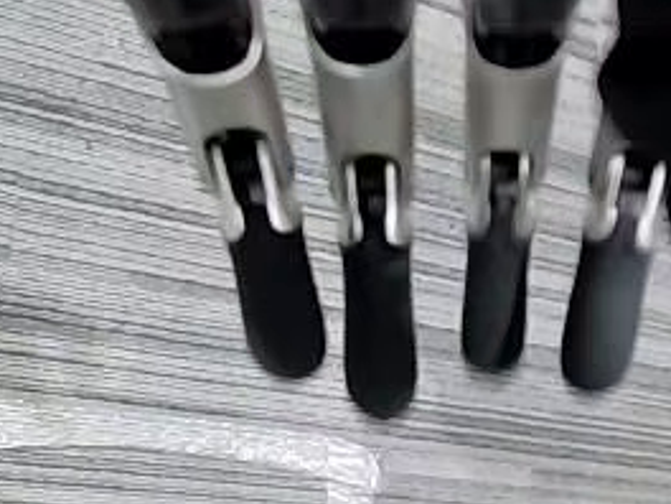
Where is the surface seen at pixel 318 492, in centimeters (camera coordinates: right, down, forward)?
(-1.3, 17.8, 55.9)

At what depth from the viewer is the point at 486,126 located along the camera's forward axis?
13.2 centimetres

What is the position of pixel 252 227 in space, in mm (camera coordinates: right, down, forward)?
(-13, -4, 135)

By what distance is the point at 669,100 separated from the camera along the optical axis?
5.5cm

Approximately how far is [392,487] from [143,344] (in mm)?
209

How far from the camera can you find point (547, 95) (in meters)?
0.127

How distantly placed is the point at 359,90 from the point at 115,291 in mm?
471

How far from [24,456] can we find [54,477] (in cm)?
2.3

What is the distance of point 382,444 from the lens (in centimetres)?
58.0

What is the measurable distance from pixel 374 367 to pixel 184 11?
80 millimetres

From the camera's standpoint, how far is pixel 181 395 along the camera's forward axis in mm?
559

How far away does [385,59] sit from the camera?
0.405ft

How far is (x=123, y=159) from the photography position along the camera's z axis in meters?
0.597

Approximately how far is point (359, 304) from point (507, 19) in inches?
2.48

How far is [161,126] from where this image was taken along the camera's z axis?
61.1cm

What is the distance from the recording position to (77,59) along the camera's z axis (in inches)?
23.99

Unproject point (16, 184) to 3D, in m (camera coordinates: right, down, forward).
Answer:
(-0.212, -0.041, 0.576)

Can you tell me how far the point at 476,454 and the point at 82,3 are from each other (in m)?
0.441
